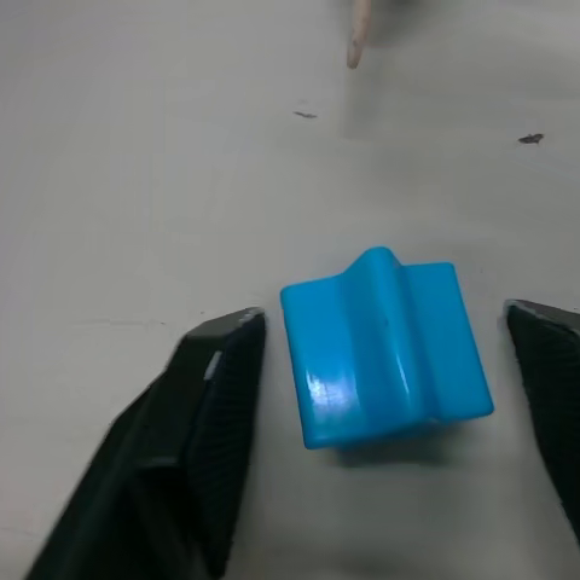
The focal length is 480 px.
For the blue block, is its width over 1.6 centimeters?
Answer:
yes
